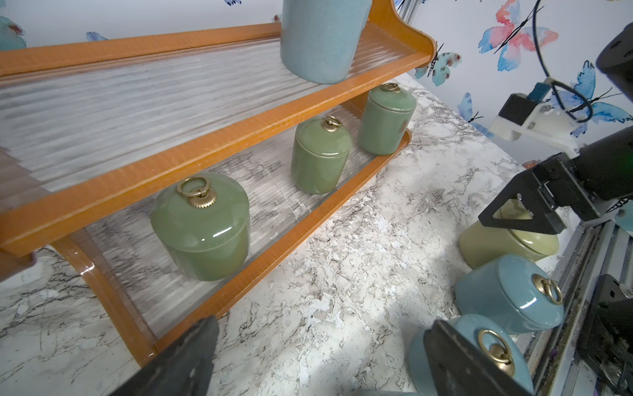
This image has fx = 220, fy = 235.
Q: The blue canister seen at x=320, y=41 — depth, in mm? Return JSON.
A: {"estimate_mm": 195}
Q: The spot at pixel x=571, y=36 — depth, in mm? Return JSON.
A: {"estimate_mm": 487}
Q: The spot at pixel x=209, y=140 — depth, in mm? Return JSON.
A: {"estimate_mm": 141}
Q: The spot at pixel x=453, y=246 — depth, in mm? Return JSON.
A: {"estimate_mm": 348}
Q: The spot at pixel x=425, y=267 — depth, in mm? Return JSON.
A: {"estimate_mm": 314}
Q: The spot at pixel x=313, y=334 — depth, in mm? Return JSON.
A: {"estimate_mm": 235}
